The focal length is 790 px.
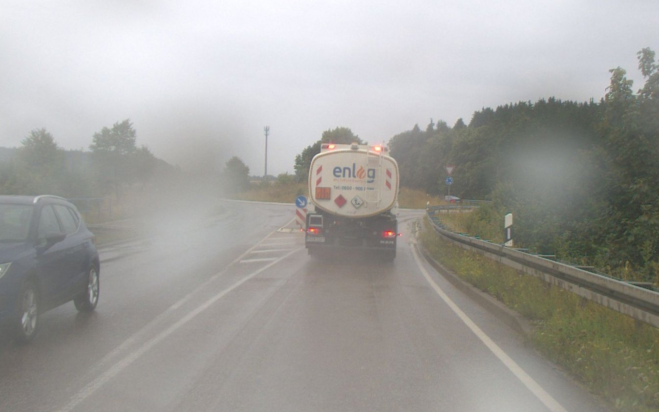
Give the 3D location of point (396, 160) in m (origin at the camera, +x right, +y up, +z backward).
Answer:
(1.76, 1.12, -20.48)

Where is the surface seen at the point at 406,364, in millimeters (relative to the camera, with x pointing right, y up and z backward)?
(754, -1469, -7680)

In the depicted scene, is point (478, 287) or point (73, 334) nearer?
point (73, 334)

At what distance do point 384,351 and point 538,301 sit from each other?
969 cm

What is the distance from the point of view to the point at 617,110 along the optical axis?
58.8ft

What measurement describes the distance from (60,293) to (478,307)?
657 centimetres

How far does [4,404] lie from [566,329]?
20.0 ft

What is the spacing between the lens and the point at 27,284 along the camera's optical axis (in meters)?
8.59

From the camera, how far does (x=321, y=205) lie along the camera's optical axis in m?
20.7

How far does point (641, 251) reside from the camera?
1776 cm

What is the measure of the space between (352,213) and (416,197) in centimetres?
170

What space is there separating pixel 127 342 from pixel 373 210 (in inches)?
491

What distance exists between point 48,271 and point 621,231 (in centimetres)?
1393

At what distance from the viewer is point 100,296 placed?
11.4 metres

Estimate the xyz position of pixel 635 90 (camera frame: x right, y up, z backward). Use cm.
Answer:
(670, 241, -1718)

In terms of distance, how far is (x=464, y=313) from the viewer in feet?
39.0

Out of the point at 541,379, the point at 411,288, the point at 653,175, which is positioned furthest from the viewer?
the point at 411,288

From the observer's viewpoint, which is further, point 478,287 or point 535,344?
point 478,287

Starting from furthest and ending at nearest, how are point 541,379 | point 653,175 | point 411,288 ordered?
point 411,288
point 653,175
point 541,379

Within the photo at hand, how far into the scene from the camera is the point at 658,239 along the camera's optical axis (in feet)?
52.8

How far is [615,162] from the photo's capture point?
1886 centimetres

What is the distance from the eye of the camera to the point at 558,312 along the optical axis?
986 centimetres
